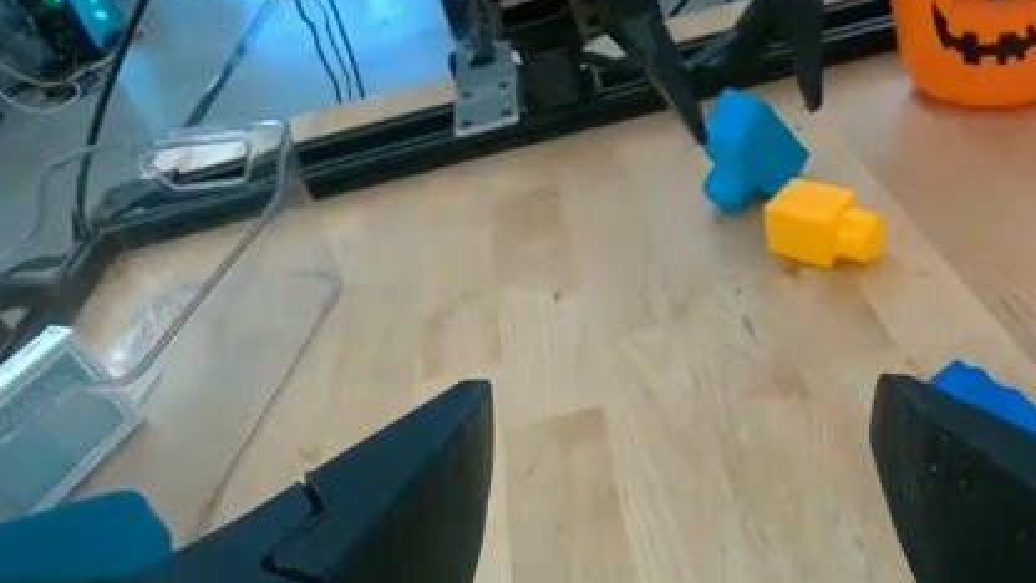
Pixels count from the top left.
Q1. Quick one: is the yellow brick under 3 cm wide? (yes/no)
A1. no

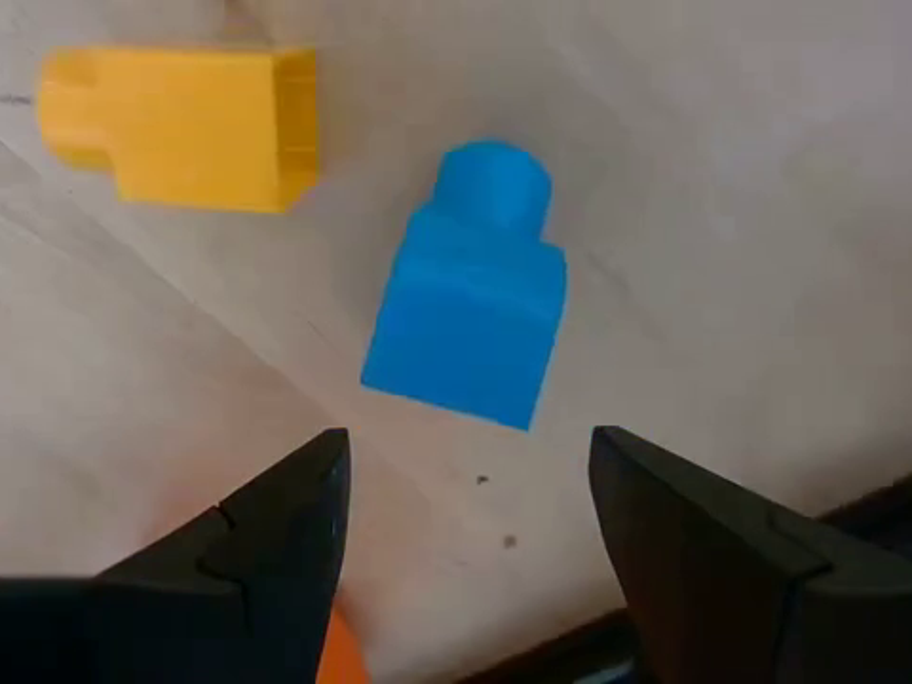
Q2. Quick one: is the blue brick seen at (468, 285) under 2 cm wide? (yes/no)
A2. no

